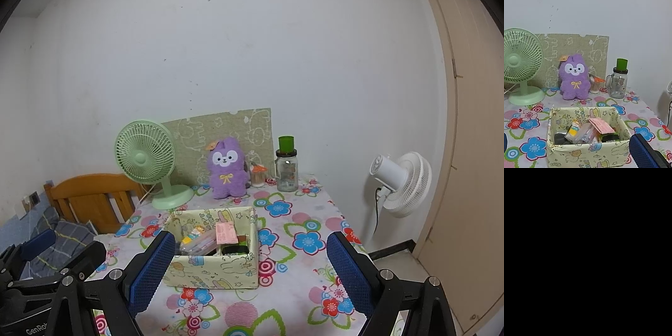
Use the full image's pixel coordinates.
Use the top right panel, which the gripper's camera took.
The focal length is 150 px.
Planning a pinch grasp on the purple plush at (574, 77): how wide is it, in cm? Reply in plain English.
The real width of the purple plush at (574, 77) is roughly 13.5cm.
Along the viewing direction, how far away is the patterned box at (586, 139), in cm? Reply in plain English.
The patterned box at (586, 139) lies at roughly 32.6cm from the camera.
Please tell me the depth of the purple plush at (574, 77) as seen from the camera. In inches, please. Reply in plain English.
The purple plush at (574, 77) is at a depth of 25.7in.
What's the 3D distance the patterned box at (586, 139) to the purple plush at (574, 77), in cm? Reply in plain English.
A straight line from the patterned box at (586, 139) to the purple plush at (574, 77) would be 37.0cm long.
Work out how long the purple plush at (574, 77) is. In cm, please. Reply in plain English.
The longest measurement of the purple plush at (574, 77) is around 21.3cm.
